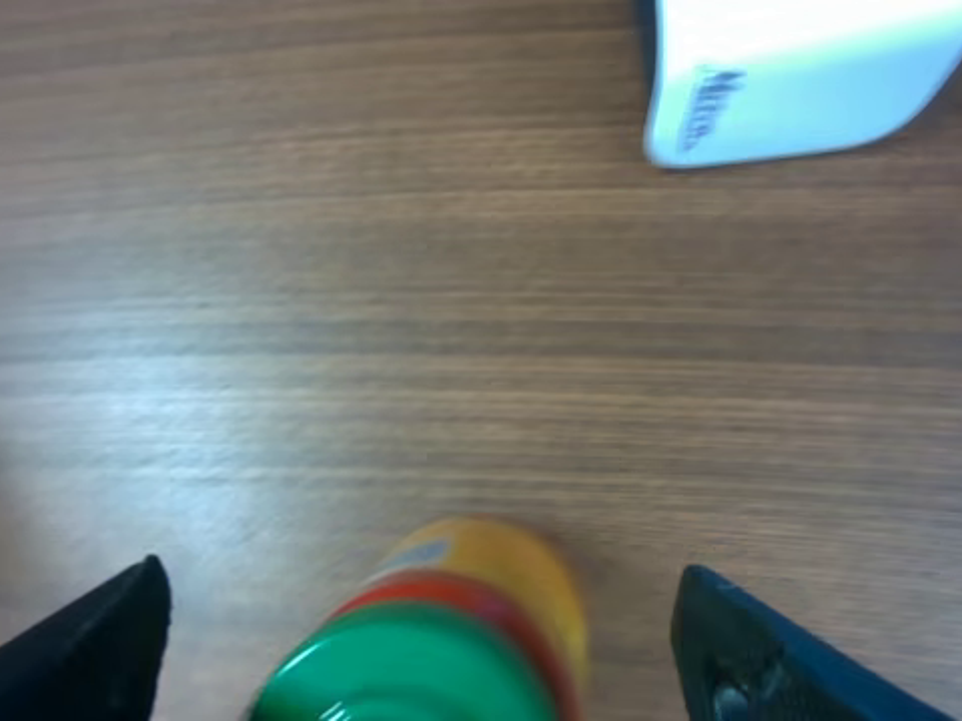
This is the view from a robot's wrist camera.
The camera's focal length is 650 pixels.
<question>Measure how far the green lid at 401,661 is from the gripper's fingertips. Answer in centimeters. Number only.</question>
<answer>2.0</answer>
